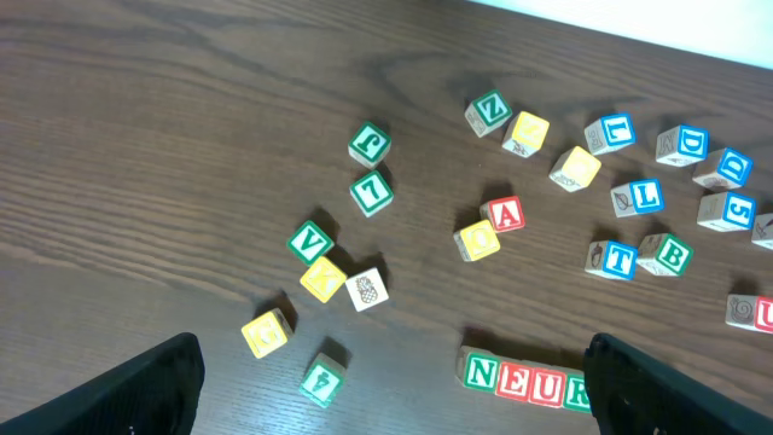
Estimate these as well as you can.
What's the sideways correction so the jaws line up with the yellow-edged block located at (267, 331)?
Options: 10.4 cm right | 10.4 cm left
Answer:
10.4 cm left
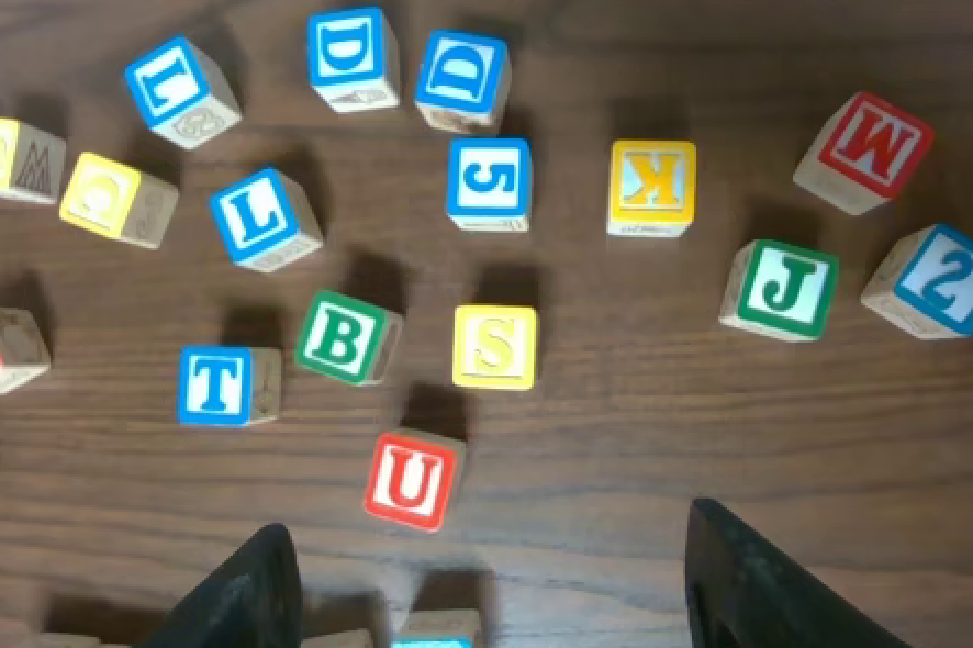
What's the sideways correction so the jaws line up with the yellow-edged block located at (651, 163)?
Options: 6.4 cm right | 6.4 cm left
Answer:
6.4 cm right
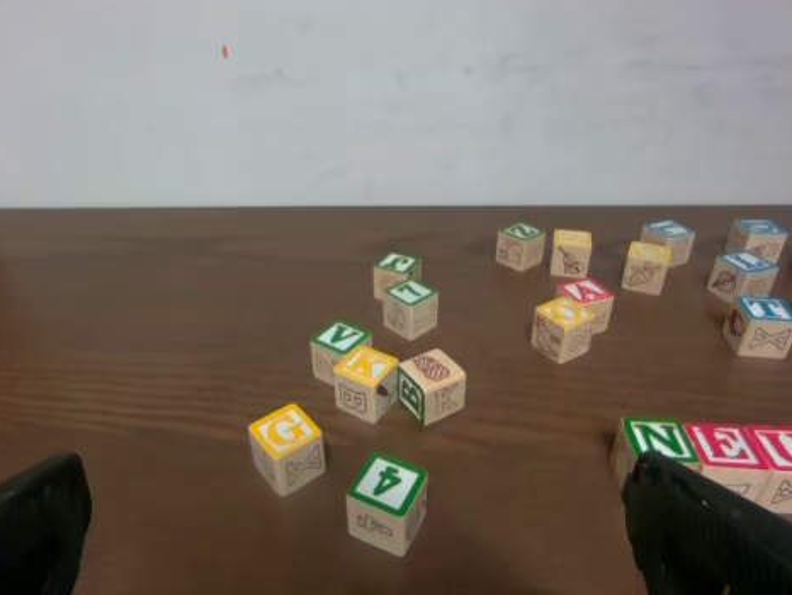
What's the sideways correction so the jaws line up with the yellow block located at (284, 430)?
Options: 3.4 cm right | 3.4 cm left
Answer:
3.4 cm left
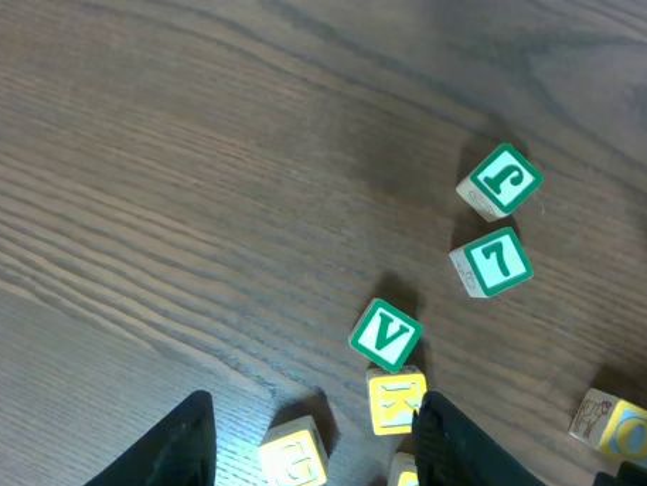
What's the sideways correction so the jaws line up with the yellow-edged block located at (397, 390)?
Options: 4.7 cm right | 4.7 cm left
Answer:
4.7 cm right
